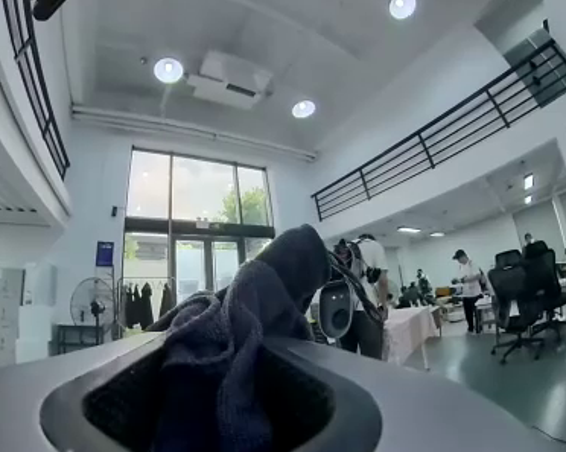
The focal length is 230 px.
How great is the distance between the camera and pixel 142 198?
401.1cm

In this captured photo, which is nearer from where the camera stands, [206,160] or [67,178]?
[67,178]

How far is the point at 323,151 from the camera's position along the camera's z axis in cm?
642.0

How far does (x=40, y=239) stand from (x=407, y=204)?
6733mm

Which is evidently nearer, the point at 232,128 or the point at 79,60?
the point at 79,60

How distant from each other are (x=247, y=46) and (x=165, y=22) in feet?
5.78

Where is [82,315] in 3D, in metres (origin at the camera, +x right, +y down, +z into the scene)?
(-2.999, 1.472, 2.537)

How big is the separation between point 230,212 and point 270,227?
109.7 centimetres

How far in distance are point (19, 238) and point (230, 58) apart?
5.05m

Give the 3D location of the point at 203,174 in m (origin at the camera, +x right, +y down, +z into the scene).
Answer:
(-1.844, -1.242, 5.105)

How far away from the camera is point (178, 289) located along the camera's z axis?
402.9 cm

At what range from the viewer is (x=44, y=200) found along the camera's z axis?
1.86 m

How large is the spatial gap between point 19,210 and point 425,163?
7428 millimetres

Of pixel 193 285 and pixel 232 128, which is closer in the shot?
pixel 193 285

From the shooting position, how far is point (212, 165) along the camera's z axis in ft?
17.55

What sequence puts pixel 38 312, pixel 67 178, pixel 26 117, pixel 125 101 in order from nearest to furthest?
pixel 26 117 → pixel 38 312 → pixel 67 178 → pixel 125 101

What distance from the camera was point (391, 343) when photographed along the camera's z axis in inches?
72.49

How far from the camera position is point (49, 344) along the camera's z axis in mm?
1913

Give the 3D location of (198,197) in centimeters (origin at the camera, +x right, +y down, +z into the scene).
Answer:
(-186.0, -65.7, 485.3)

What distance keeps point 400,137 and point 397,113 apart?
0.56m

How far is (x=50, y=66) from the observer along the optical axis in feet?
5.65

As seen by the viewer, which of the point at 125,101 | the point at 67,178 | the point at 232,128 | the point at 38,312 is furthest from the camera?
the point at 232,128

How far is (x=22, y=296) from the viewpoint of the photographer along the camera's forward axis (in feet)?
6.06
